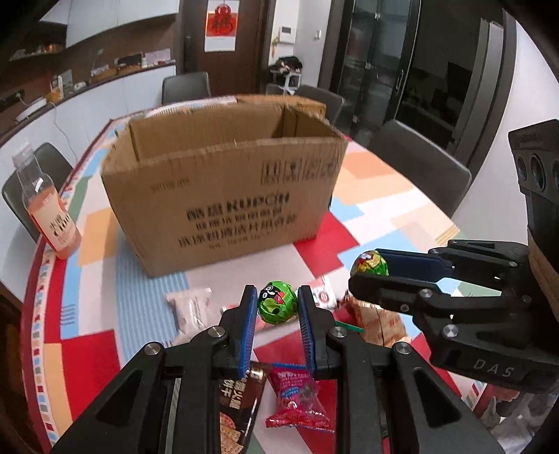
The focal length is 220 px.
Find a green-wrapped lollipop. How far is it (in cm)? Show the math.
Position in the image: (277, 301)
Edge pixels: (277, 280), (277, 324)
Span in the image = 324 - 280 = 44 px
Physical span ≈ 2.6 cm
Distance from the camera = focal length · physical span / span in the image = 220 · 2.6 / 44 = 13.0 cm
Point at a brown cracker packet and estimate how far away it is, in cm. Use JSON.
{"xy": [239, 405], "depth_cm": 14.1}
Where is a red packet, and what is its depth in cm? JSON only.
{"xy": [297, 398], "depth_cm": 13.7}
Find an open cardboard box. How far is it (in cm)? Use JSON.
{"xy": [223, 195], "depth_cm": 18.3}
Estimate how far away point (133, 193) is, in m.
0.14
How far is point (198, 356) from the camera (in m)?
0.07
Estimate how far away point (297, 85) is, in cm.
182.0
